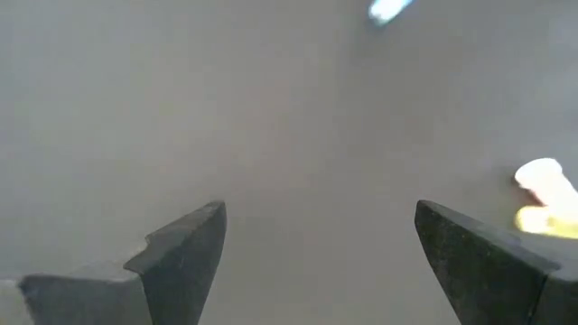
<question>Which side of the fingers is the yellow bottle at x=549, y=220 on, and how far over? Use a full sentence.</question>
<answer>For the fingers to line up with the yellow bottle at x=549, y=220, the hand should shift 0.203m to the right.</answer>
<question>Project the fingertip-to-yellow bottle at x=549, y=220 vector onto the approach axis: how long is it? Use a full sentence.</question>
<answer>Only counting the approach direction, the yellow bottle at x=549, y=220 is forward of the fingertip plane by 0.114m.</answer>
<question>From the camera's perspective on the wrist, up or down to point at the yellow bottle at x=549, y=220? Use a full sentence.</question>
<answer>To point straight at the yellow bottle at x=549, y=220, the robot's hand shifts in its camera picture down.</answer>
